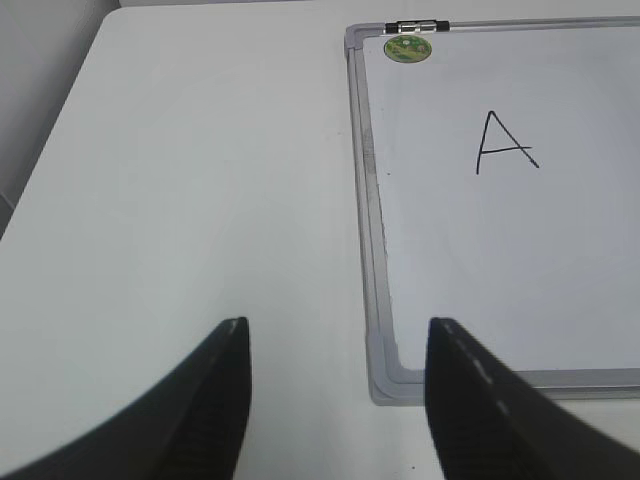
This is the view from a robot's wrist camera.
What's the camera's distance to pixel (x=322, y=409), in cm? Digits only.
32.6
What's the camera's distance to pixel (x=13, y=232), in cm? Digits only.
42.6
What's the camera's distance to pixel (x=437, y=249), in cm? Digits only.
39.8
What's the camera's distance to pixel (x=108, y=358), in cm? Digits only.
35.2
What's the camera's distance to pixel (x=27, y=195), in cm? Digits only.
45.1
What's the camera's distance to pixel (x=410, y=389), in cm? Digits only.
32.7
